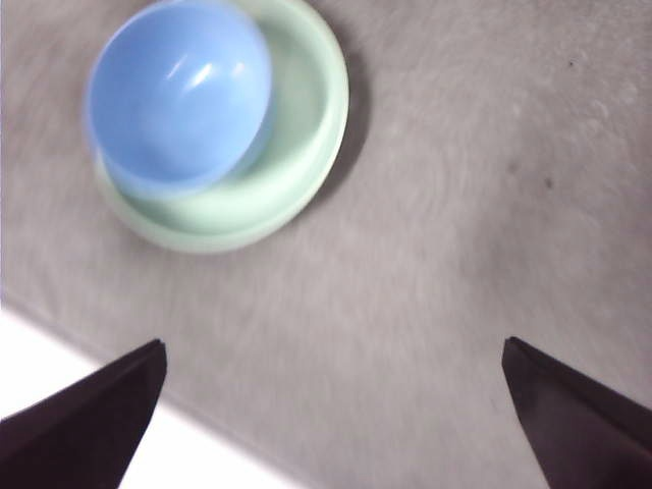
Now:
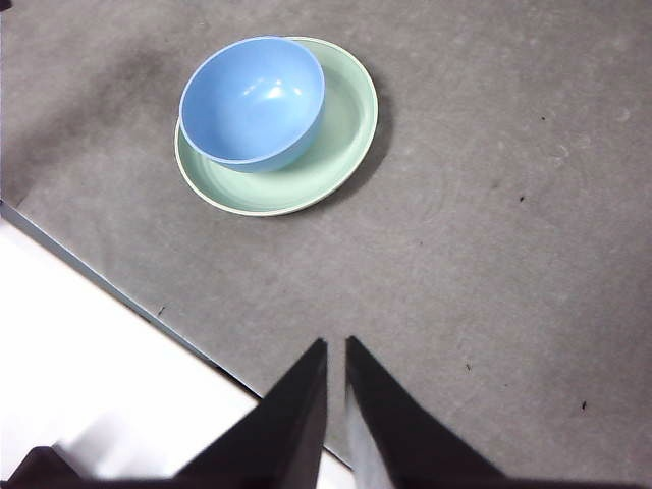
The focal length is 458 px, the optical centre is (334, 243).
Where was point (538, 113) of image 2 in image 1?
[563, 57]
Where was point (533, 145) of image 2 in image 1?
[559, 104]
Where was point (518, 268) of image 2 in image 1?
[548, 279]
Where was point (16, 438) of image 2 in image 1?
out of view
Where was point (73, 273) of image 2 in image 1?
[20, 325]
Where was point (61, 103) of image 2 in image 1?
out of view
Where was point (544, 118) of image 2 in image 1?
[572, 64]
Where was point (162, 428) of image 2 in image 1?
out of view
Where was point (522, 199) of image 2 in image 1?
[549, 183]
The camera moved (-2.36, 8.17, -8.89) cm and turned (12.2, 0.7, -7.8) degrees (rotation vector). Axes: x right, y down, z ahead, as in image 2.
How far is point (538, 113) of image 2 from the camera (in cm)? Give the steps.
Match in image 1: (563, 57)
Lens distortion: small
Corrected for the turn = (563, 57) rotated by (-12.2, -0.7, 7.8) degrees = (560, 193)
Shift in y = 193 - 113 = 80 px
Pixels from centre = 193 - 243 = -50 px
Depth = (focal length · move down - pixels from centre · move ahead) / shift = (458 · 8.17 - (-50) · (-8.89)) / 80 = (3741.86 - 444.5) / 80 = 3297.36 / 80 = 41.2 cm
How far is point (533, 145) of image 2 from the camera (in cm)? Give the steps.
Match in image 1: (559, 104)
Lens distortion: small
Corrected for the turn = (559, 104) rotated by (-12.2, -0.7, 7.8) degrees = (554, 235)
Shift in y = 235 - 145 = 90 px
Pixels from centre = 235 - 243 = -8 px
Depth = (focal length · move down - pixels from centre · move ahead) / shift = (458 · 8.17 - (-8) · (-8.89)) / 90 = (3741.86 - 71.12) / 90 = 3670.74 / 90 = 40.8 cm
